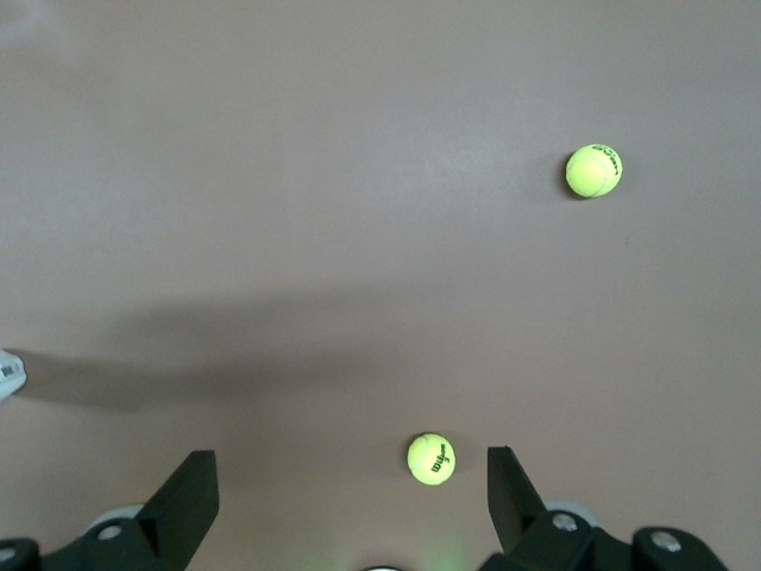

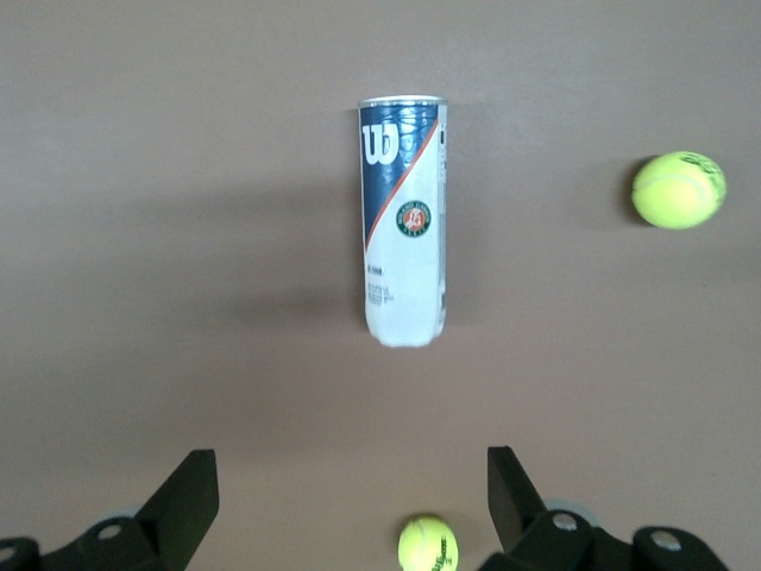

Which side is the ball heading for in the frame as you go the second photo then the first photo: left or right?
Left.
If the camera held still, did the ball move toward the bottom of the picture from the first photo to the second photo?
No.
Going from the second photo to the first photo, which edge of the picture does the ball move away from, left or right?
Right.
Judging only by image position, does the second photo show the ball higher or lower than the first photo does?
Higher.
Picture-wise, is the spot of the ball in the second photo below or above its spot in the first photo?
Above.
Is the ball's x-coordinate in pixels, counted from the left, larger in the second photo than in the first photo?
Yes.
